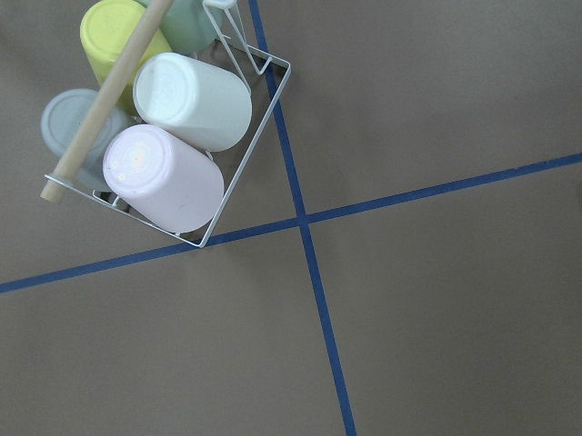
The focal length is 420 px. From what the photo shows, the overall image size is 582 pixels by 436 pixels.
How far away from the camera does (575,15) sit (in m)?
0.472

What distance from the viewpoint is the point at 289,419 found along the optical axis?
42.0 cm

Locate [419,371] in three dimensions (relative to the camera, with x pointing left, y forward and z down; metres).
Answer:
(-0.127, 0.421, 0.151)

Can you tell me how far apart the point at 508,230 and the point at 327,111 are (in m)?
0.229

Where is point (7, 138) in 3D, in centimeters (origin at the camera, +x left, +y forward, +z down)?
(32.4, 48.1, -9.4)

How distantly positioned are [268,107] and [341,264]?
0.190m

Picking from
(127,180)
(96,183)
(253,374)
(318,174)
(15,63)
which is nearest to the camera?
(127,180)

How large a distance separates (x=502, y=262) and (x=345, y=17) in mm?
320

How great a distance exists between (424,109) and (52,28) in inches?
17.48

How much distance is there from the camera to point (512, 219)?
0.440 meters

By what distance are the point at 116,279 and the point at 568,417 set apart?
0.475 metres

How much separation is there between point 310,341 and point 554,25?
17.34 inches

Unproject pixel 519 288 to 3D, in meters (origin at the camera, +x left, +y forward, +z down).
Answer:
(-0.231, 0.429, 0.069)

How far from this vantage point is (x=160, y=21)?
31.3 centimetres

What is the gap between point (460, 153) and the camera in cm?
45.3

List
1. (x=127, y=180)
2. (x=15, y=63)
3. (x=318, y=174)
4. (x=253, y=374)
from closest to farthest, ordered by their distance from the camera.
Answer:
1. (x=127, y=180)
2. (x=253, y=374)
3. (x=318, y=174)
4. (x=15, y=63)

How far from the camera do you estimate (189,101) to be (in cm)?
30.9

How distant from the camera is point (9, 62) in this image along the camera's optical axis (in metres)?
0.496

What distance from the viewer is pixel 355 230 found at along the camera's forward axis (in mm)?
446

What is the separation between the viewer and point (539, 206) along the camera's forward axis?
441 mm

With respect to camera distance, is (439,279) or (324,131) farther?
(324,131)

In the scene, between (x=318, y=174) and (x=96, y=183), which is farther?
(x=318, y=174)
